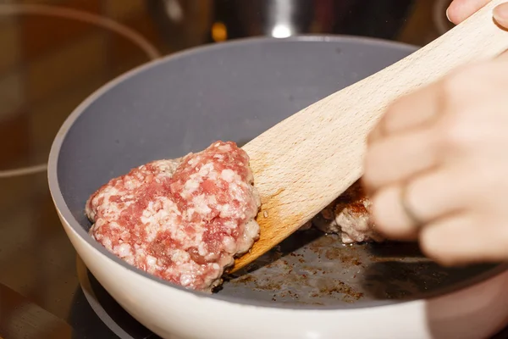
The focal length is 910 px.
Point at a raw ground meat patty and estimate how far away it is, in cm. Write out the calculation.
Pixel: (180, 216)
Opposite edges: (91, 233), (258, 199)
Apparent size = √((258 - 91)² + (233 - 199)²) = 170 px
Real size ≈ 8.5 cm
Depth = focal length × real size / apparent size = 910 × 8.5 / 170 = 45.5 cm
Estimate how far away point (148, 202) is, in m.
0.459
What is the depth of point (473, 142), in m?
0.325
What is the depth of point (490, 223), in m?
0.326
